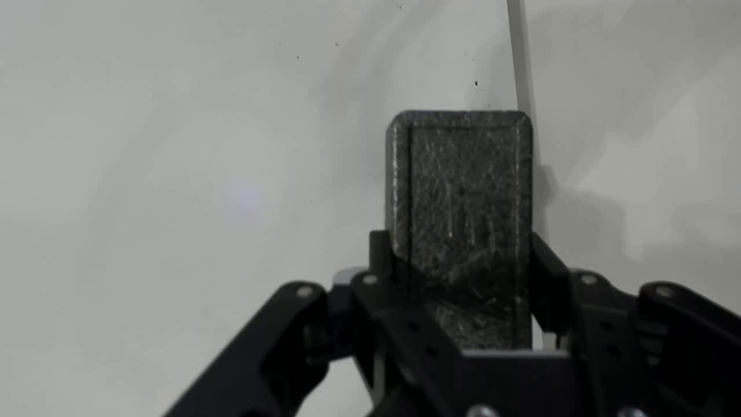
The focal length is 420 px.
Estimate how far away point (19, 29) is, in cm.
17.2
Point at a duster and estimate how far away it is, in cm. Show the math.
Pixel: (463, 180)
Edges: (387, 230), (531, 230)
Span in the image = 531 - 387 = 144 px
Physical span ≈ 5.1 cm
Distance = focal length × physical span / span in the image = 420 × 5.1 / 144 = 14.9 cm
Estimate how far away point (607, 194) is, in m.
0.403
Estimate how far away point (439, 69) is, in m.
0.280
